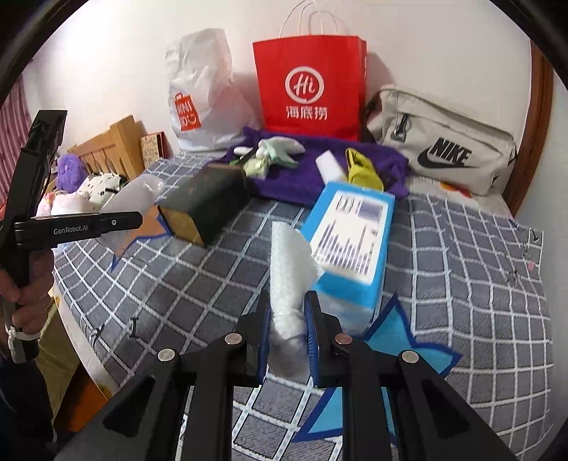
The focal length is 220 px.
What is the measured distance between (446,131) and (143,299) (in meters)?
0.57

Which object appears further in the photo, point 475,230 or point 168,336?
point 475,230

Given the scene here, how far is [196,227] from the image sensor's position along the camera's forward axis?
0.26m

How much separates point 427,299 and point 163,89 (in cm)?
98.5

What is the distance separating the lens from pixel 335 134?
429 millimetres

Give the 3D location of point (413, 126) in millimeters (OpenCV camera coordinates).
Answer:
(247, -228, 337)

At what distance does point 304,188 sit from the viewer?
0.979ft

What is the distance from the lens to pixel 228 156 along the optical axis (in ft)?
1.34

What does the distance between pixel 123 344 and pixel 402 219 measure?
0.41m

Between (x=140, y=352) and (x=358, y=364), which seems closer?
(x=358, y=364)

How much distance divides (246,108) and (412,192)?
1.376 ft

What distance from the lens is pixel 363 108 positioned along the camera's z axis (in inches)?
15.87

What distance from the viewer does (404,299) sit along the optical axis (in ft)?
0.69

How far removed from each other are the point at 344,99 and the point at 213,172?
29.7cm

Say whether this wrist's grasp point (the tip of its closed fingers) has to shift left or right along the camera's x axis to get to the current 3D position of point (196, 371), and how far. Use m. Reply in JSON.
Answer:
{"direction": "left", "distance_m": 0.033}

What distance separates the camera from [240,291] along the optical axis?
0.765 ft

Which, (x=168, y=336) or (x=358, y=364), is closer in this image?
(x=358, y=364)

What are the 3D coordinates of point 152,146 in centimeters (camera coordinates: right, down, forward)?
(-60.0, -41.7, 75.5)

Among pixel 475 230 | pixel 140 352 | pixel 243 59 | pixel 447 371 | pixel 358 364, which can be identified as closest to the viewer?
pixel 358 364

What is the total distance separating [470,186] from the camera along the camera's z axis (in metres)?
0.34

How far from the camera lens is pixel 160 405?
0.130 feet

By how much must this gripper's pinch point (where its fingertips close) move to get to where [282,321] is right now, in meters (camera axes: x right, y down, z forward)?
(-0.004, 0.002, -0.028)

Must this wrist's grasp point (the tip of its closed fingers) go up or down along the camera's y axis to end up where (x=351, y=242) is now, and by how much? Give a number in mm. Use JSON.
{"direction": "up", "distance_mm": 36}

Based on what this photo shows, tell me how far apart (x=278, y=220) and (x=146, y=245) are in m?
0.22

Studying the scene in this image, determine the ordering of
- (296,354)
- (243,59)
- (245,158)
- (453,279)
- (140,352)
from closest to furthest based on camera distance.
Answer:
(296,354) → (140,352) → (453,279) → (245,158) → (243,59)

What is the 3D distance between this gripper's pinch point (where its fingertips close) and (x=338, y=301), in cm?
5.5

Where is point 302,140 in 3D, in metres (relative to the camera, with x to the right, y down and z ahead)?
(0.030, -0.227, 0.452)
